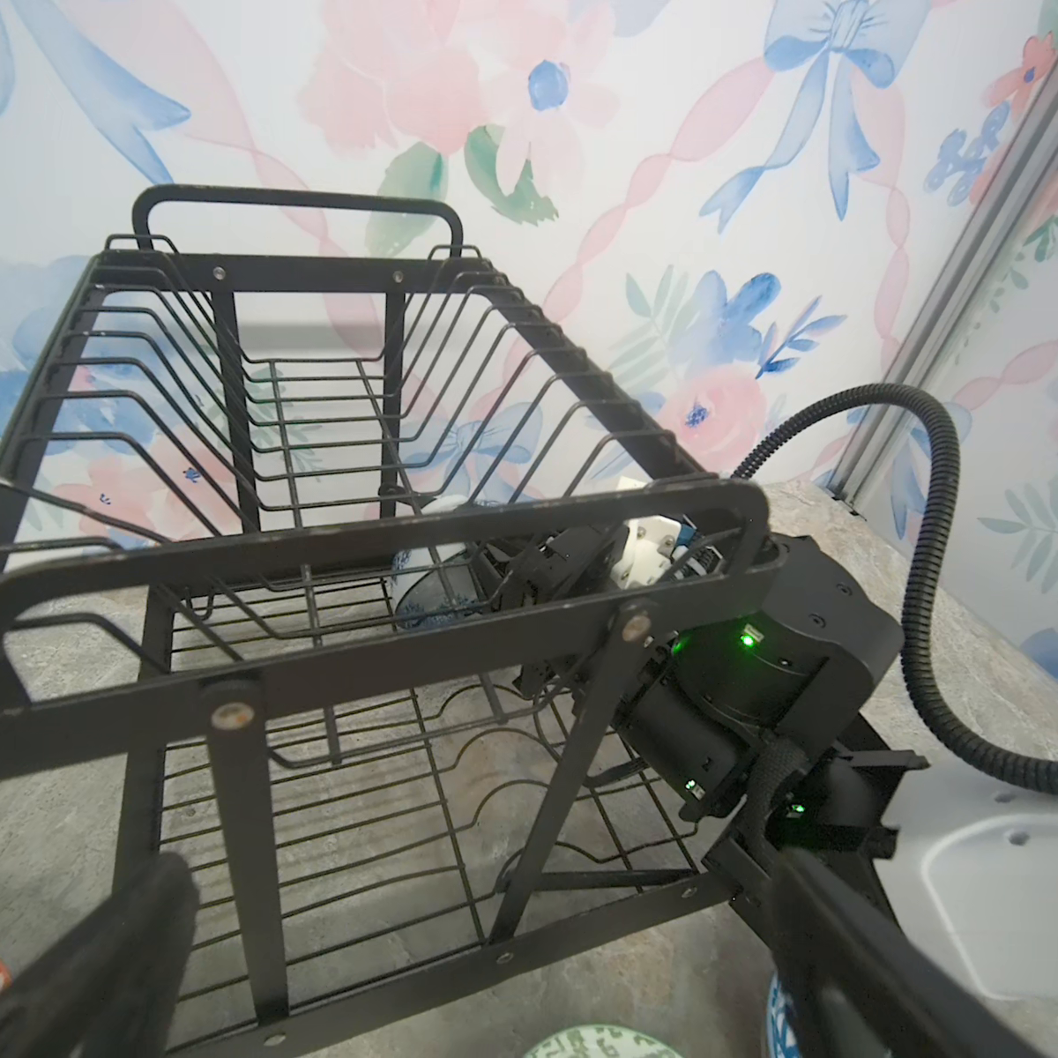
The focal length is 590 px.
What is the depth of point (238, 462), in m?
0.380
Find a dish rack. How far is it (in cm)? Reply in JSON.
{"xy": [421, 828], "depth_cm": 35.2}
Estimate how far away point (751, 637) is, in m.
0.221
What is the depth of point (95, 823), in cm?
33.1
